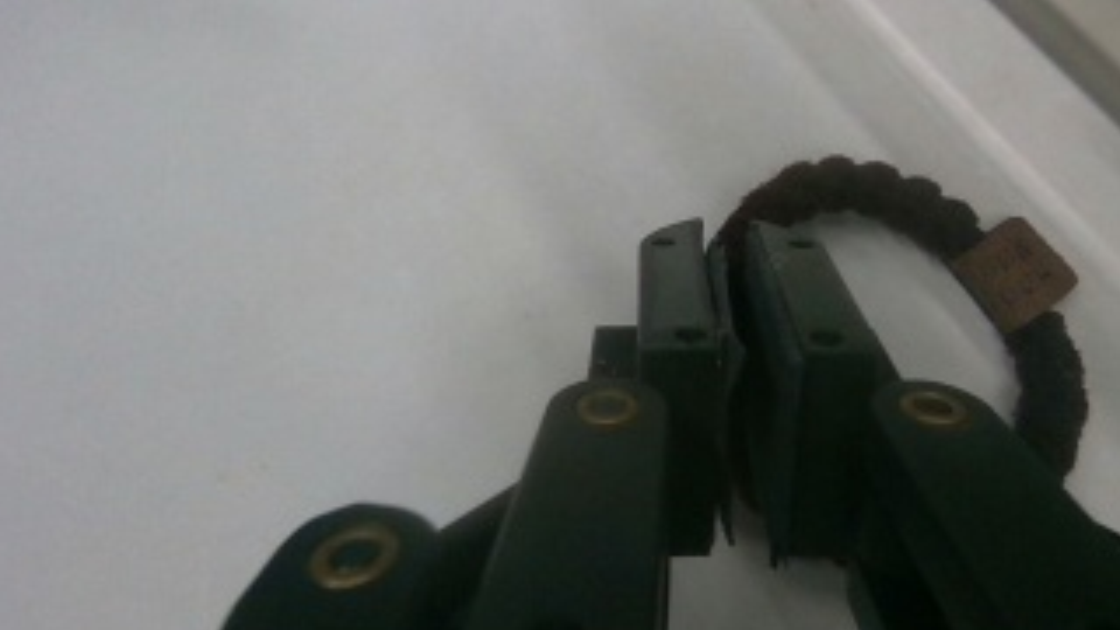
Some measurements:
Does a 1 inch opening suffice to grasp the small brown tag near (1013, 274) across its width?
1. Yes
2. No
1
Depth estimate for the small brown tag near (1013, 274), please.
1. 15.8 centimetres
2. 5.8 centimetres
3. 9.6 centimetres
3
